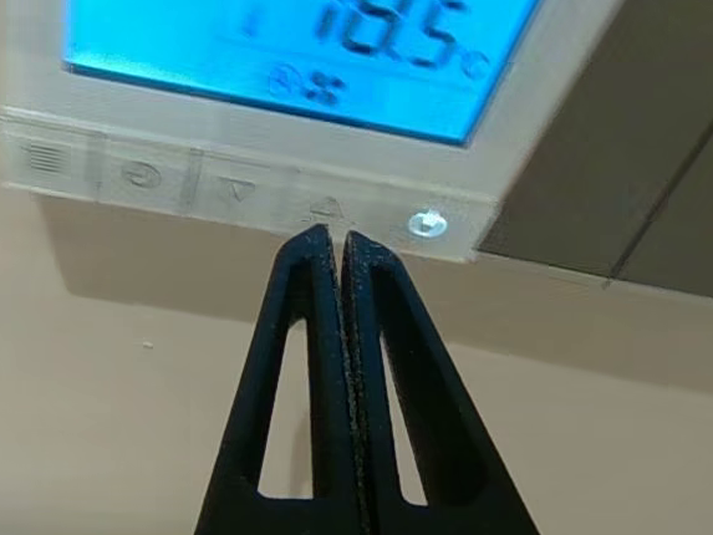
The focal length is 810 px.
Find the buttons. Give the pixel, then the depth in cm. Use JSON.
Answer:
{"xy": [237, 190], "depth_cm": 13.5}

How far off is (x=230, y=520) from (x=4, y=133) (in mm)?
78

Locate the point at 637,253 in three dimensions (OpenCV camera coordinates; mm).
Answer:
(52, -3, 157)

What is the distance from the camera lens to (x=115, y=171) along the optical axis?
5.12 inches

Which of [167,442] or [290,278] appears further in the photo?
[167,442]

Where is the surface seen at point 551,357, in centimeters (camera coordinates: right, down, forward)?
(4.7, 2.2, 20.2)

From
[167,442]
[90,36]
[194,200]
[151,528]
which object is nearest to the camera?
[90,36]

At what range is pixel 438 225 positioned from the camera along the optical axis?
0.144 m

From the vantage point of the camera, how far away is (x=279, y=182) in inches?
5.32

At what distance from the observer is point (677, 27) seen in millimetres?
126

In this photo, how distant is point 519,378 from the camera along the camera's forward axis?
0.683 ft

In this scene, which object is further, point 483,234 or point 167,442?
point 167,442

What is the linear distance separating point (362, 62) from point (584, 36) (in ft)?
0.105

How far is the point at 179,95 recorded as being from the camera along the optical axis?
4.82 inches

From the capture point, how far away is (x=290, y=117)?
12.7 cm

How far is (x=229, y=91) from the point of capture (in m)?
0.123

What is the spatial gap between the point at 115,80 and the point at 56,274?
0.065m
